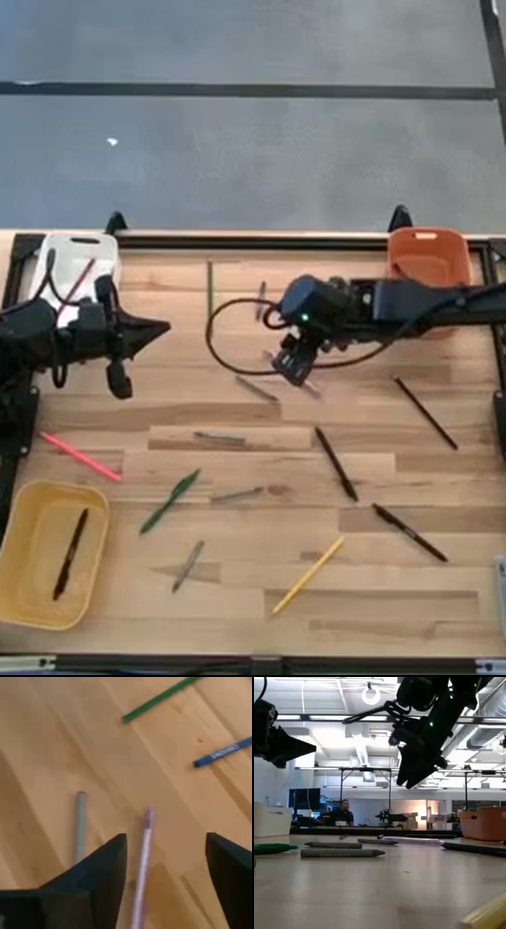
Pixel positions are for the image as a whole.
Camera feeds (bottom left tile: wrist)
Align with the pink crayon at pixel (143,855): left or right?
Left.
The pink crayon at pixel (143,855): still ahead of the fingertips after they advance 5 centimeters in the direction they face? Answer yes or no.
Yes.
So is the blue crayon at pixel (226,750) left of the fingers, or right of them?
Right.
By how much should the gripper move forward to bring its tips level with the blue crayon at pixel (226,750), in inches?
Roughly 6.0 inches.
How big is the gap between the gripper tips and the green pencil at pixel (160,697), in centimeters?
Roughly 20.5 centimeters.
